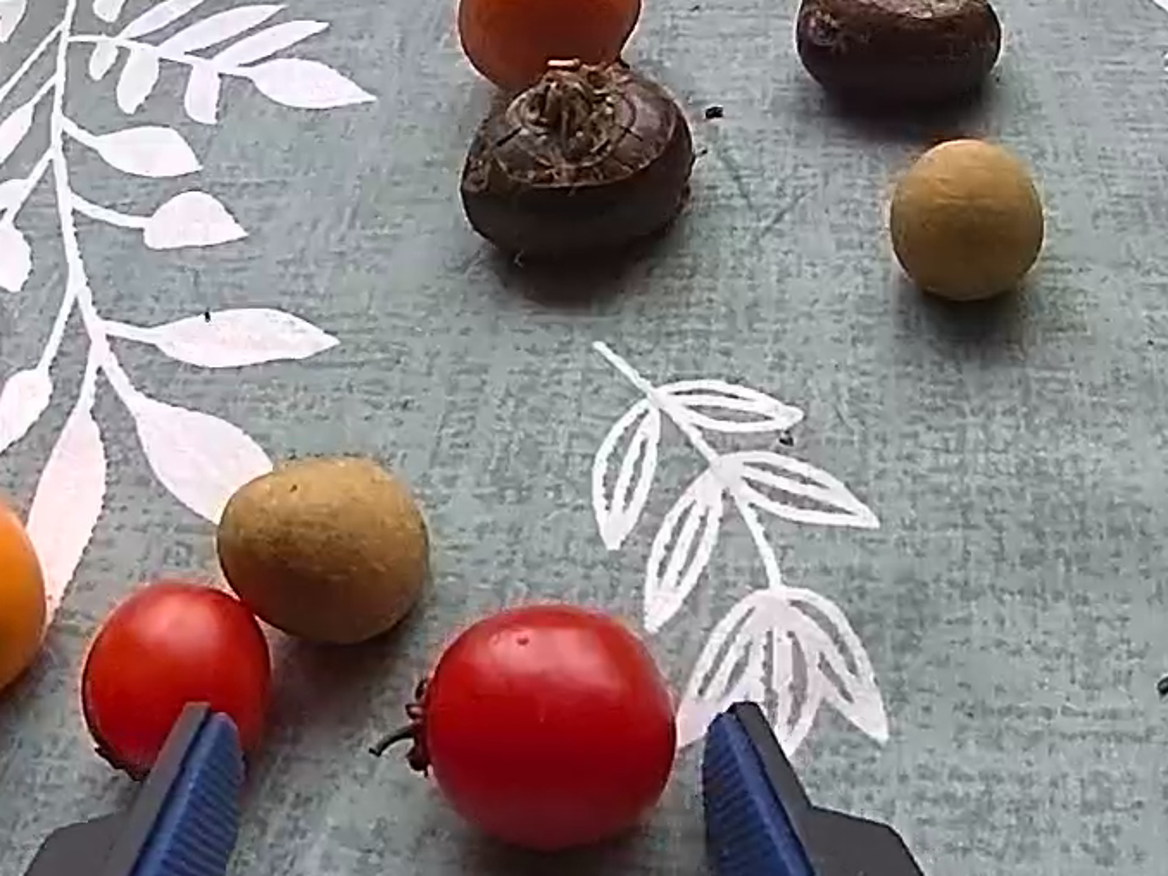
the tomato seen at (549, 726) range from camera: 11.2 centimetres
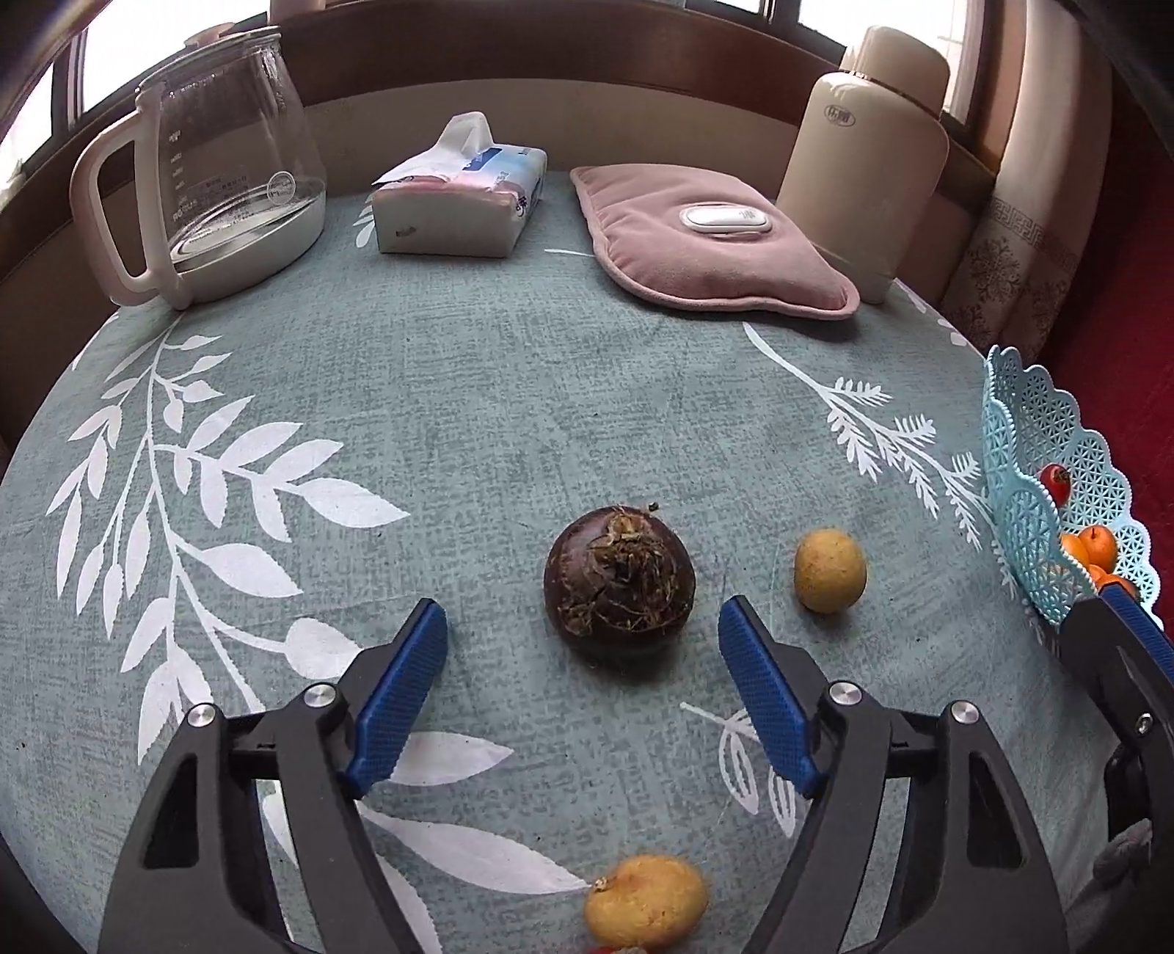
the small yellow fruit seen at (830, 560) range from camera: 12.3 centimetres
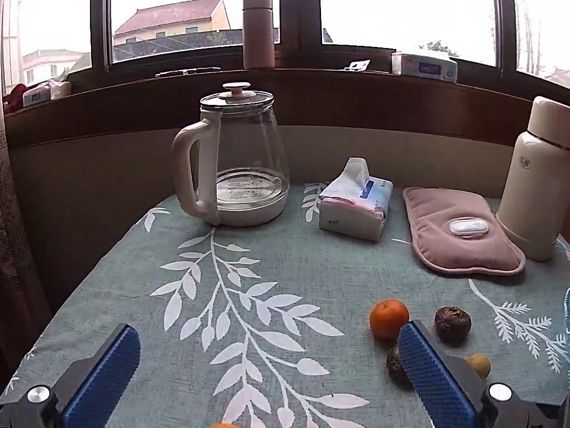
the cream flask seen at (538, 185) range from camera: 35.2 centimetres
